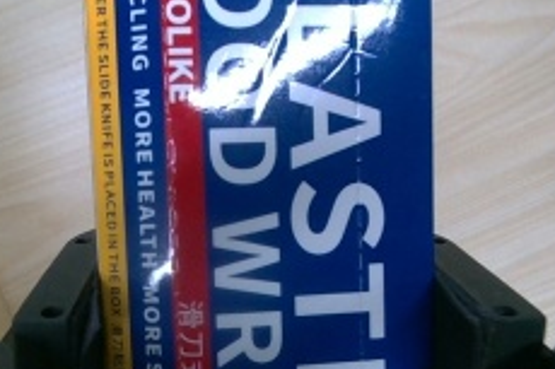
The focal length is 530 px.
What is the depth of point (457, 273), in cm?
8.4
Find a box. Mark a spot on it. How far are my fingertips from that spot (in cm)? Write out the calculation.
Where the fingertips would meet: at (250, 266), depth ≈ 11.4 cm
Box: at (259, 39), depth ≈ 7.9 cm
Forward = object depth - fingertip depth = 7.9 - 11.4 = -3.5 cm
Right of the fingertips ≈ -0.1 cm
Down from the fingertips ≈ -3.6 cm
Straight-line distance = √(forward² + right² + down²) = √((-3.5)² + (-0.1)² + (-3.6)²) = 5.0 cm
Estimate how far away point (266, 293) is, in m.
0.082
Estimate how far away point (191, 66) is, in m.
0.079
